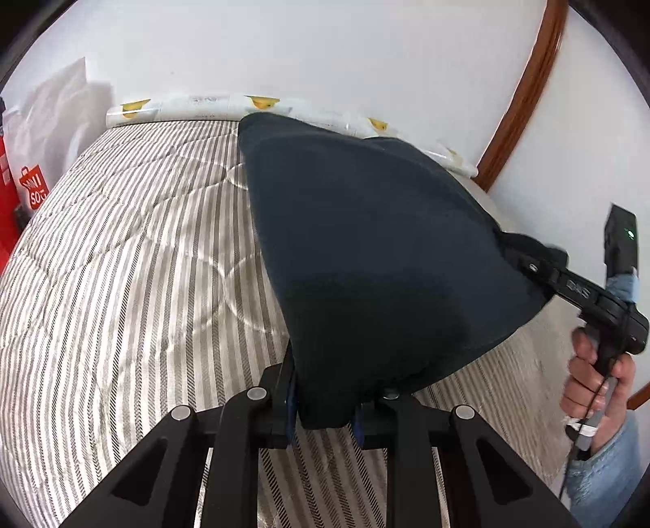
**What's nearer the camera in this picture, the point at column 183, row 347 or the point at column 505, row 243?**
the point at column 183, row 347

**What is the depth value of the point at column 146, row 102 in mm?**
269 millimetres

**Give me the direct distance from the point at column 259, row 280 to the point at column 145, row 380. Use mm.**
97 millimetres

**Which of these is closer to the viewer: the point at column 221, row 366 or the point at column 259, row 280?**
the point at column 221, row 366

